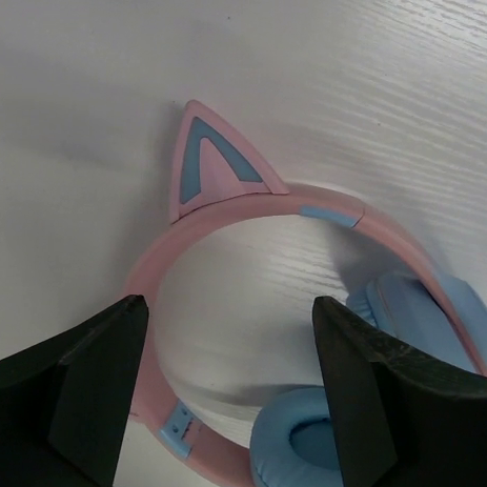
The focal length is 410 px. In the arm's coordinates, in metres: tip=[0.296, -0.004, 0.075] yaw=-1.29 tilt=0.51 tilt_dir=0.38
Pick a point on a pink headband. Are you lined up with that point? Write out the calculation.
Pink headband: at (223, 184)
Going straight down, the gripper lands at: (239, 242)
Gap right in the image ≈ -0.004 m
Gap up in the image ≈ 0.036 m
Image right, in the arm's axes = (cos(yaw), sin(yaw)) = (cos(-1.29), sin(-1.29)) = (0.277, -0.961)
Image up, in the arm's axes = (-sin(yaw), cos(yaw)) = (0.961, 0.277)
Move = gap right * image right + gap up * image up = -0.004 * (0.277, -0.961) + 0.036 * (0.961, 0.277) = (0.033, 0.014) m
New position = tip + move = (0.296, -0.004) + (0.033, 0.014) = (0.329, 0.010) m
Distance to move = sqrt(0.033^2 + 0.014^2) = 0.036 m
Lined up (within 0.02 m)? 0.036 >= 0.02, so no
